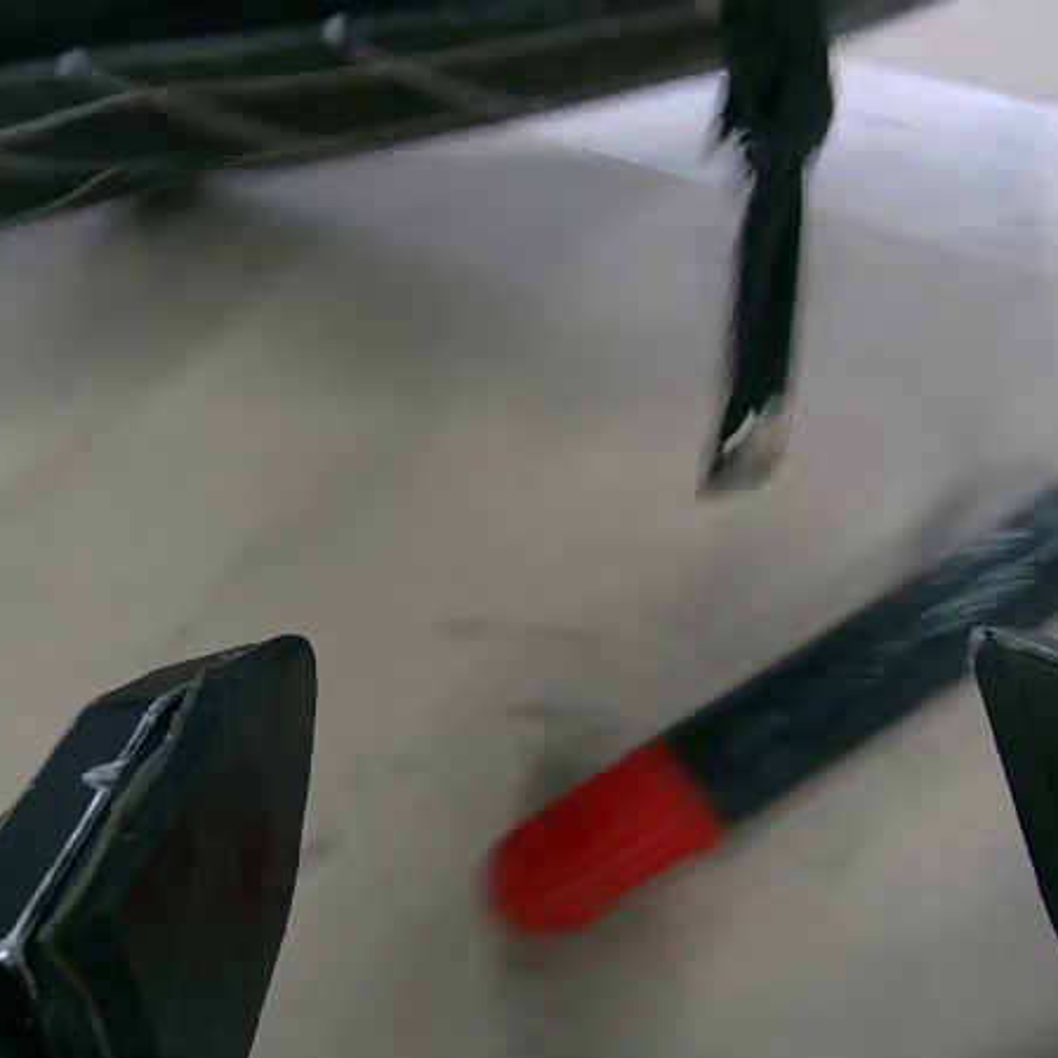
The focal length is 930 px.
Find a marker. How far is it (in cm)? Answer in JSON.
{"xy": [828, 693], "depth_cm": 13.8}
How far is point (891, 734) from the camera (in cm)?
13.8
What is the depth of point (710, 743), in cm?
13.6
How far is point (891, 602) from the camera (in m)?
0.142
